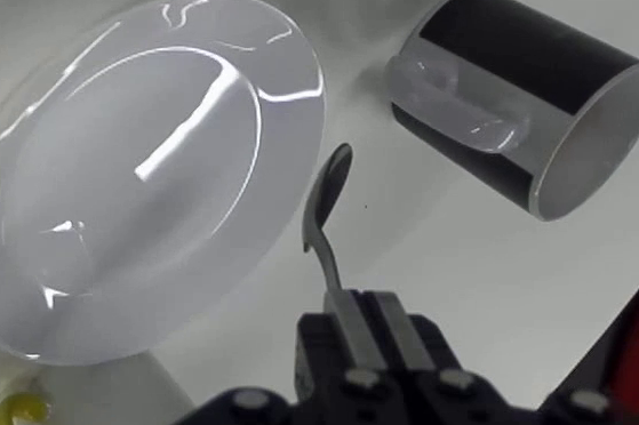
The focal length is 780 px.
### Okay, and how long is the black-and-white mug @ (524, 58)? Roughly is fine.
Roughly 132 millimeters at its longest.

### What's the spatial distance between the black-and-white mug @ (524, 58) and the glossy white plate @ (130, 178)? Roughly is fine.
Best guess: 196 millimeters.

